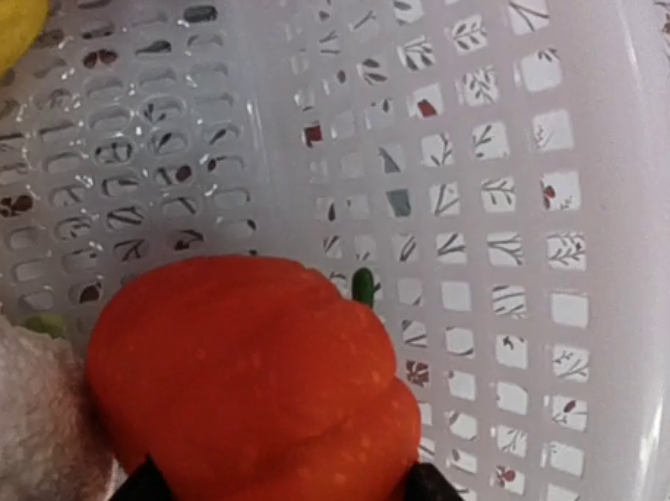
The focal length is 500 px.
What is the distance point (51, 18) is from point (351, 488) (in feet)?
0.483

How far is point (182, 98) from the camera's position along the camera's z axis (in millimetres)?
139

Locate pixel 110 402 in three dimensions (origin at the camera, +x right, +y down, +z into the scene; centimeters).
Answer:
(-4.0, 2.8, 8.2)

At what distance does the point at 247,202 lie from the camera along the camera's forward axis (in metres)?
0.149

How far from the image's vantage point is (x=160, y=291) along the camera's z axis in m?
0.086

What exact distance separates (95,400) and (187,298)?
0.030m

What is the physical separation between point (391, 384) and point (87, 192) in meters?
0.102

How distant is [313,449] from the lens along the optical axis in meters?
0.072

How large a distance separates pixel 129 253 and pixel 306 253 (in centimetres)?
5.5

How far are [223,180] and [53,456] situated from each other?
3.64 inches

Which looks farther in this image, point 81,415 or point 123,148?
point 123,148

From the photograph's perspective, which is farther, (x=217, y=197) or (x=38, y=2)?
(x=217, y=197)

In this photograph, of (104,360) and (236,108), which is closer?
(104,360)

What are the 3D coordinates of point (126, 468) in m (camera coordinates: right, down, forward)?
(-0.040, 0.043, 0.085)

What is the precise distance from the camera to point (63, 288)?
130 millimetres

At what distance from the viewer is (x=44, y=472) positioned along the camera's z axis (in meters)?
0.077

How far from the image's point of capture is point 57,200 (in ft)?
0.420

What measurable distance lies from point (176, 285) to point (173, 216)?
0.197 feet

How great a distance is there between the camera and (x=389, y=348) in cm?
8.9

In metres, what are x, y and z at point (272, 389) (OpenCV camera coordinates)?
(-0.009, 0.021, 0.073)

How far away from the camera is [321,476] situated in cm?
7.1
